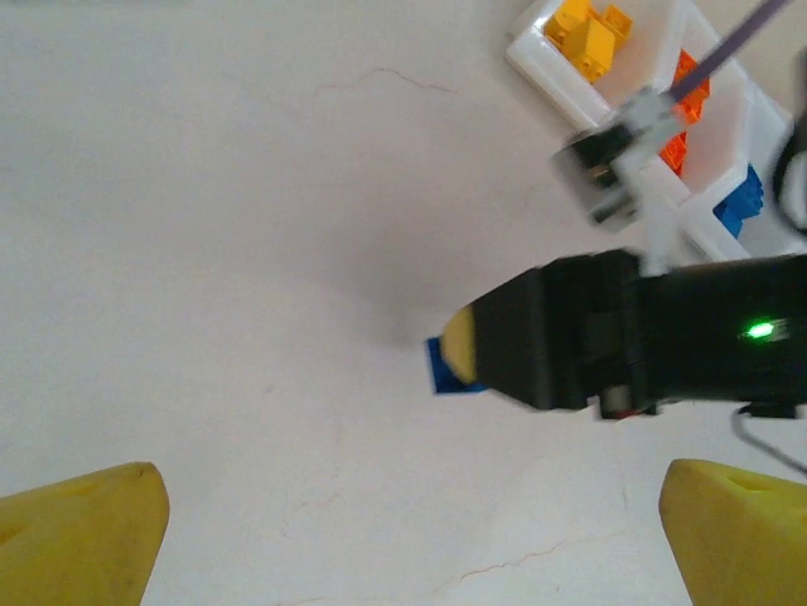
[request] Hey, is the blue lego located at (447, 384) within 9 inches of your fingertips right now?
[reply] Yes.
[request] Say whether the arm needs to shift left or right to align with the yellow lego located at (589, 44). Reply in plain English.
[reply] Right, as far as I can tell.
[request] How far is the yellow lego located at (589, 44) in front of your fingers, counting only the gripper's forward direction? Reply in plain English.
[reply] Still 16 inches.
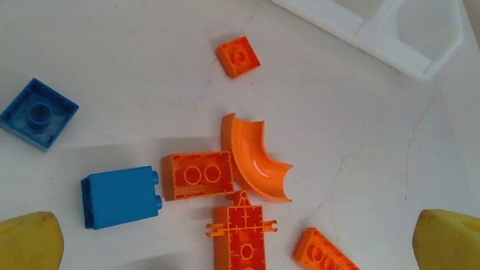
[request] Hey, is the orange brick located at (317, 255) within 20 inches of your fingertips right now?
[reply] Yes.
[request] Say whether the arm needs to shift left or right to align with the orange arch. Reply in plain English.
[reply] Right, as far as I can tell.
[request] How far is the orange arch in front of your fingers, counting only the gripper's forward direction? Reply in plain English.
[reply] Still 7 inches.
